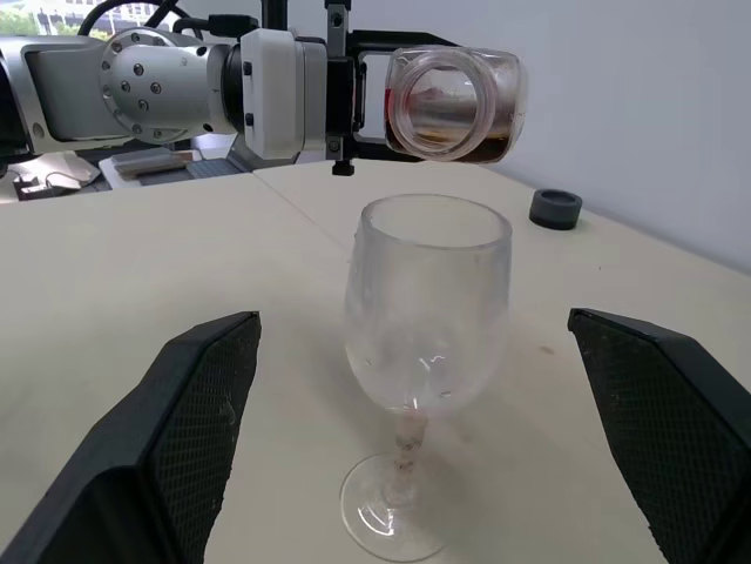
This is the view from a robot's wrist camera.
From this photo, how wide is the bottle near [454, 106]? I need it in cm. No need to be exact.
Around 6 cm, I'd say.

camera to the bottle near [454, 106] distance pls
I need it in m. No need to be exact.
Approximately 0.20 m.

